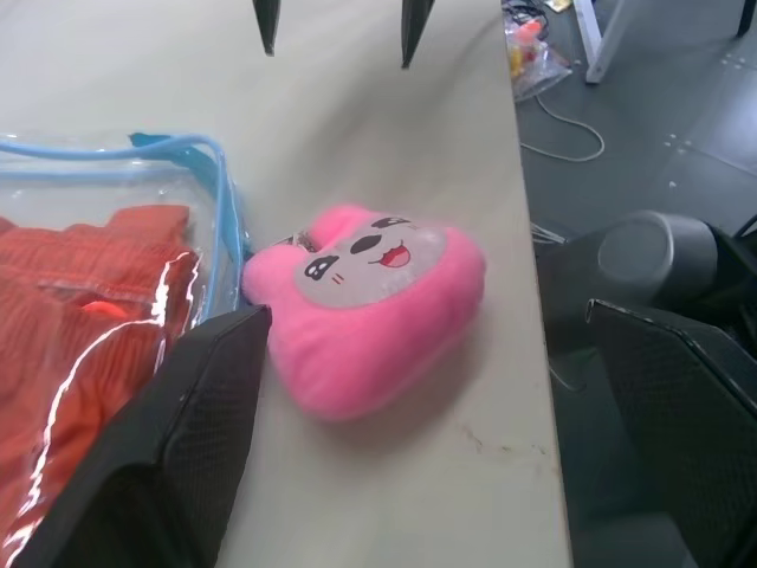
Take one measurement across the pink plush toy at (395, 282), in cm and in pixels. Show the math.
Physical span ~ 8.3 cm
Opposite edges: (272, 358), (468, 239)
Span in the image = sqrt((468 - 272)**2 + (358 - 239)**2) = 229 px
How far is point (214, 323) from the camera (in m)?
0.083
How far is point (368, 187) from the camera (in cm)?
26.4
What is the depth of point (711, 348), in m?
0.069
